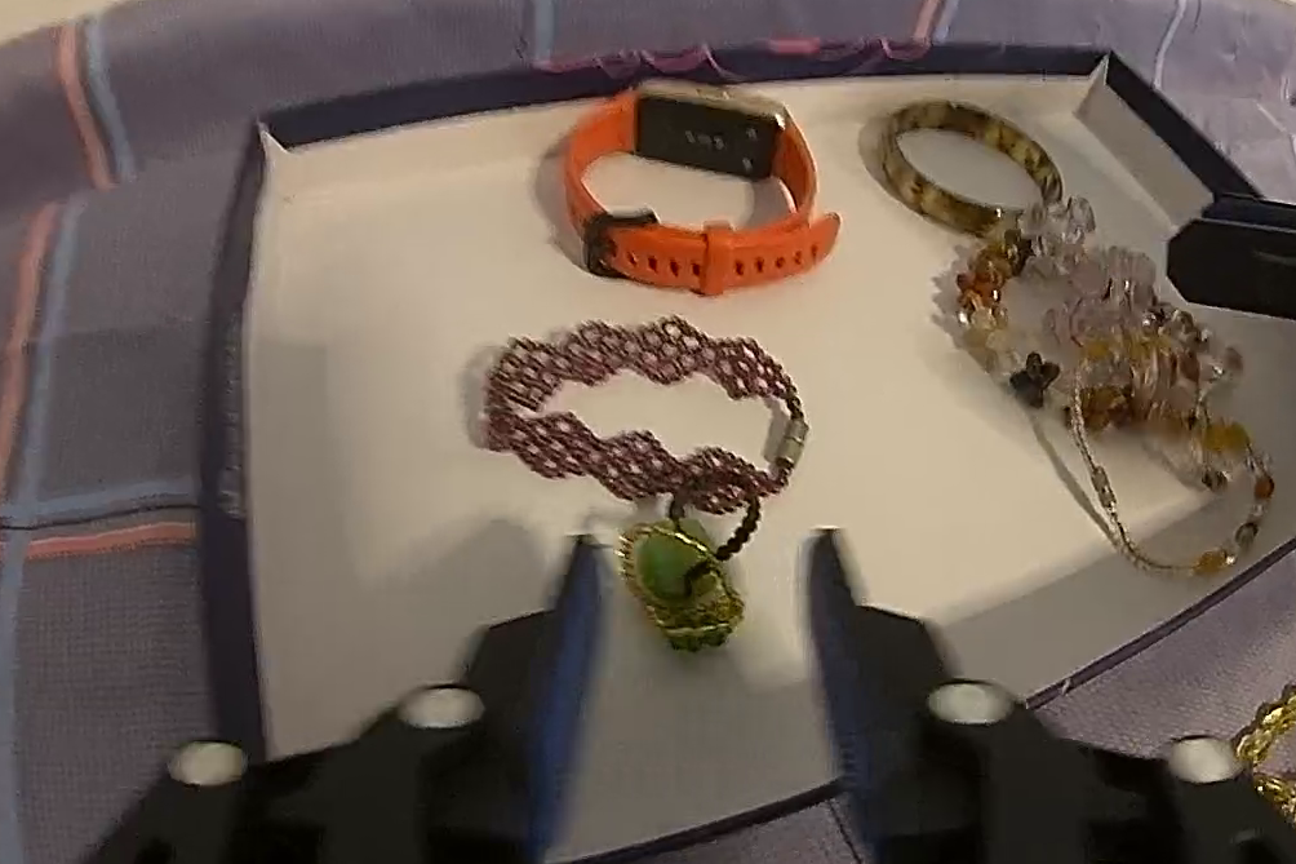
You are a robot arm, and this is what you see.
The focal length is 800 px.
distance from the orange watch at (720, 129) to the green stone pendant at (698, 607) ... 132 millimeters
